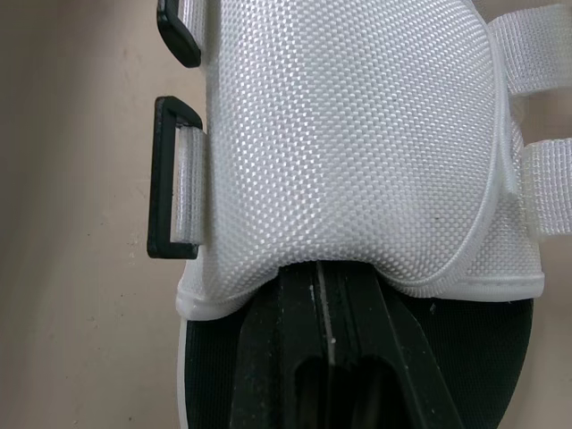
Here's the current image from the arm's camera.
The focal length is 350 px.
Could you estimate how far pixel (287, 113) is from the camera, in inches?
3 in
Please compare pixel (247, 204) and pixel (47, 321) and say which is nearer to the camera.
pixel (247, 204)
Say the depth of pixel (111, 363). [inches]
4 in
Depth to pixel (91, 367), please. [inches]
4 in
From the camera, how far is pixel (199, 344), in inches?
4 in
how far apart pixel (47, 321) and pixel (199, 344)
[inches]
2 in
